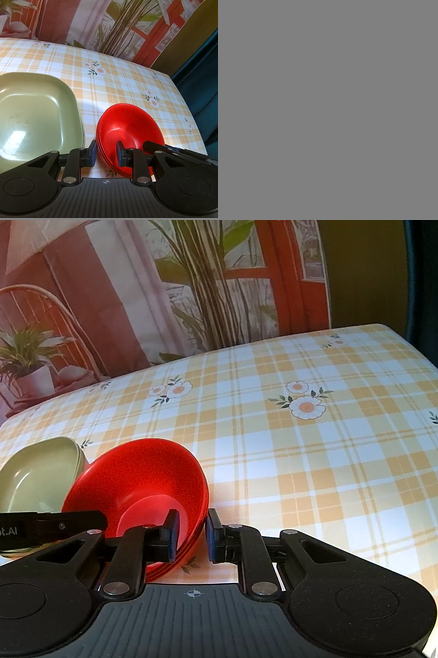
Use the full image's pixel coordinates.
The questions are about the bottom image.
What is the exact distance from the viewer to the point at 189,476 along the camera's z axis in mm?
169

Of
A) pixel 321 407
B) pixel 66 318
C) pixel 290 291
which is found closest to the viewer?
pixel 321 407

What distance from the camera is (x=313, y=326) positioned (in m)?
0.437

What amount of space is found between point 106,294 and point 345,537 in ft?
1.778

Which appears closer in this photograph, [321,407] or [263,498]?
[263,498]

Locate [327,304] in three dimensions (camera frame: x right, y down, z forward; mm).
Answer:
(216, -260, 403)

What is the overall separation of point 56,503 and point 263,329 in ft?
1.475

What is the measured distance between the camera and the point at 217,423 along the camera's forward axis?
0.285 metres

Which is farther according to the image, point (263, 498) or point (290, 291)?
point (290, 291)

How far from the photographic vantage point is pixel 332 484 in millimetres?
198

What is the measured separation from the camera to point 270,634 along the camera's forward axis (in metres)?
0.040

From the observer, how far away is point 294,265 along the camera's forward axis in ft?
1.182

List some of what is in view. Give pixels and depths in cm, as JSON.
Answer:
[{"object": "red bowls", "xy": [142, 486], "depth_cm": 19.6}, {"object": "yellow checked table", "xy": [320, 456], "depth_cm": 22.1}, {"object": "green plates", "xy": [34, 476], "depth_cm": 26.1}]

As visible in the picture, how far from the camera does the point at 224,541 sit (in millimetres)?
95

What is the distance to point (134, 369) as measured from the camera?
55.1cm

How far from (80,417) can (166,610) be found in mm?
411

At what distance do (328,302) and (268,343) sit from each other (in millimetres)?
163

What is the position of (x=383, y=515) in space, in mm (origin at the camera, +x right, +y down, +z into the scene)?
(135, 58, 165)
